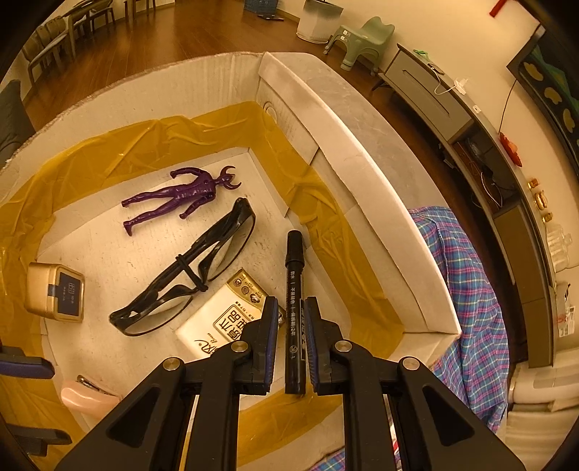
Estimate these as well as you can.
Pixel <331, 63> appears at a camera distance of 1.260 m.
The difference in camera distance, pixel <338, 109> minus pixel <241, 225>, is 0.143 m.
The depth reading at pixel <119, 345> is 0.138 m.
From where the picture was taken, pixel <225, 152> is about 0.208 m away.
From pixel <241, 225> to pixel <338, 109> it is 0.272 m.
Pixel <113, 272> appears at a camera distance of 0.157 m.
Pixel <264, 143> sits 0.179 m from the camera.
